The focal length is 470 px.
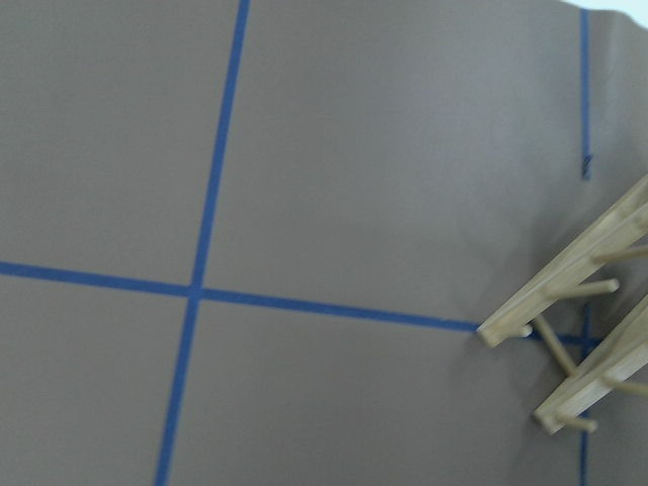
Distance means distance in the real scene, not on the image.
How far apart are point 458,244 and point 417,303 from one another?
76 mm

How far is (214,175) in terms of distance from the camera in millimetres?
428

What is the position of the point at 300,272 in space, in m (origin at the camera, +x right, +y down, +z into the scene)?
(-0.022, 0.026, 0.434)

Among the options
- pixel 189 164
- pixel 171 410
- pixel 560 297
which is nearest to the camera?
pixel 171 410

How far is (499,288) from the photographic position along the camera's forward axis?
48.3cm

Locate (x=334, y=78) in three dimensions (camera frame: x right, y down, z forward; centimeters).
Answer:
(1.1, -16.8, 47.4)

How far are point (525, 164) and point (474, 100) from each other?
90 mm

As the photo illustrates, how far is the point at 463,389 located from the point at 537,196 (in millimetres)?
223

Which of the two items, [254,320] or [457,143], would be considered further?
[457,143]

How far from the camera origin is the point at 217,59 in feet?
1.462

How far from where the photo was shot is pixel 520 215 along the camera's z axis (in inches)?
19.81

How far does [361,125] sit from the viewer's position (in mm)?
473

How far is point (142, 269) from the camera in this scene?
1.312ft

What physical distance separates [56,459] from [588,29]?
71.2cm

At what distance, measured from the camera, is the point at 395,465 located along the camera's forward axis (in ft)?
1.403

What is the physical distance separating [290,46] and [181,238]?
8.63 inches

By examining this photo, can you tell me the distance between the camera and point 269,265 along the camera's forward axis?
0.428 m

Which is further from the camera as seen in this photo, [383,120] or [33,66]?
[383,120]

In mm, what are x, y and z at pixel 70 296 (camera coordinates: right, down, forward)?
(-207, 42, 383)

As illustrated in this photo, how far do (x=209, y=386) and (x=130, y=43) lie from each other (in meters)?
0.316

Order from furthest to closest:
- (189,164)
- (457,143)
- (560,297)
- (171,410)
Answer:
(457,143), (560,297), (189,164), (171,410)

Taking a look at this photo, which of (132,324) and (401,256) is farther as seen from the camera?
(401,256)

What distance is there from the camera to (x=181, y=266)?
408mm
